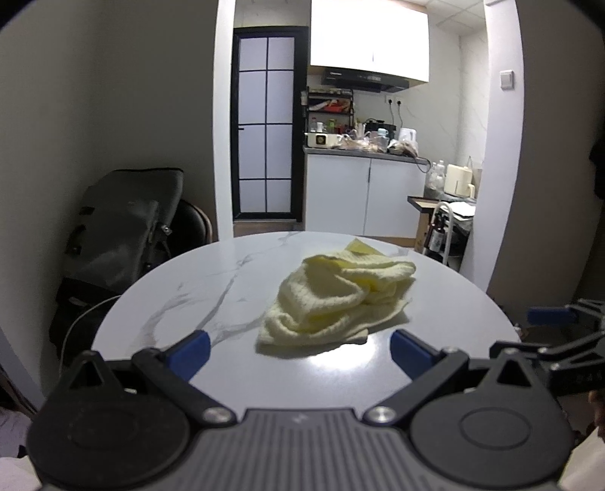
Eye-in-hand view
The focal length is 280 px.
<question>narrower than 2 inches, the pale yellow-green towel?
Options: Yes | No</question>
<answer>No</answer>
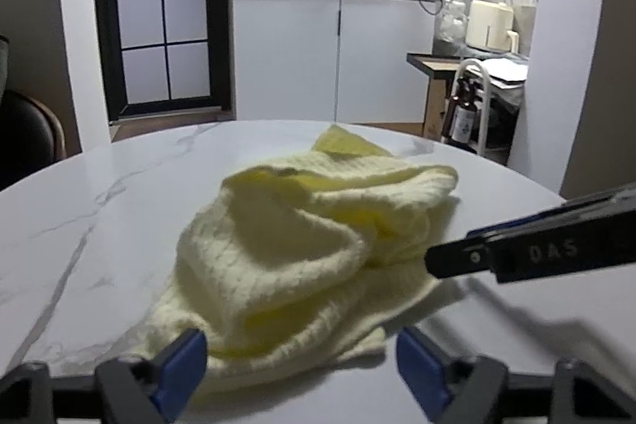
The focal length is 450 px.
<question>narrower than 2 inches, the pale yellow towel at (306, 253)?
Options: No | Yes</question>
<answer>No</answer>
